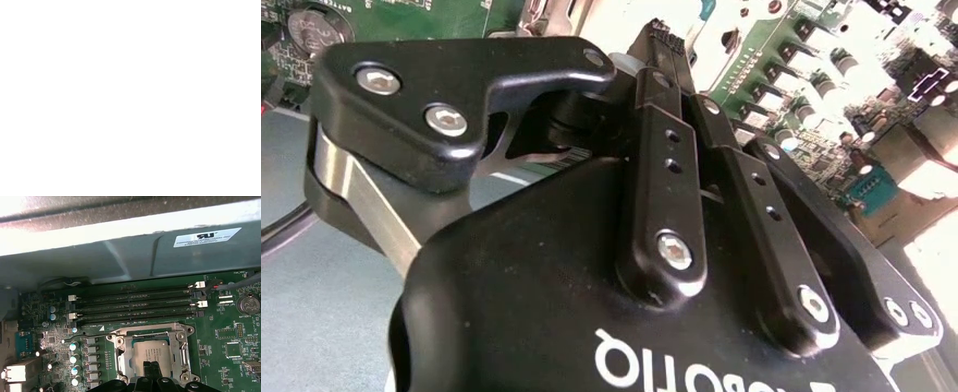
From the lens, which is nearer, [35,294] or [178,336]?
[178,336]

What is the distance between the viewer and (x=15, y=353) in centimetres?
19.3

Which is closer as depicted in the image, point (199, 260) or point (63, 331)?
point (199, 260)

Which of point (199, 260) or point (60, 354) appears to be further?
point (60, 354)

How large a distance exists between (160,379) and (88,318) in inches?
4.49

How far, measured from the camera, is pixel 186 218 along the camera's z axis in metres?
0.045

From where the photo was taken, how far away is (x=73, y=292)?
7.95 inches

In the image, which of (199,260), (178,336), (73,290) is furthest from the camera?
(73,290)

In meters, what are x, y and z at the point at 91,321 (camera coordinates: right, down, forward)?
(-0.047, 0.032, 0.197)

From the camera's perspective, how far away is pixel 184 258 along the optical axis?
121mm

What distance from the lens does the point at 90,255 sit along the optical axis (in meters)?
0.111

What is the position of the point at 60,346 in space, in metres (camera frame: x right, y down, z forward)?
(-0.087, 0.063, 0.200)

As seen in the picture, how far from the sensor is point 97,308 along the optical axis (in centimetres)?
19.7

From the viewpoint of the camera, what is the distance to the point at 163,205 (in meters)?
0.045

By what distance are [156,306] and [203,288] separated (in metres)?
0.055

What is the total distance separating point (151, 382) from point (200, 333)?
10.4 centimetres

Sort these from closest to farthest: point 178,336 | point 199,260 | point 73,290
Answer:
1. point 199,260
2. point 178,336
3. point 73,290

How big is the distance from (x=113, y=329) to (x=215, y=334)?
0.384ft

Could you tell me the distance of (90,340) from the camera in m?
0.190

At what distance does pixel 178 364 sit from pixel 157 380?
0.075 meters

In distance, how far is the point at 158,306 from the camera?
189 mm

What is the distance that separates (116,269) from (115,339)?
8.4 cm

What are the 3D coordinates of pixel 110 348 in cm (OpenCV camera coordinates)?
(-2.4, 6.3, 19.4)
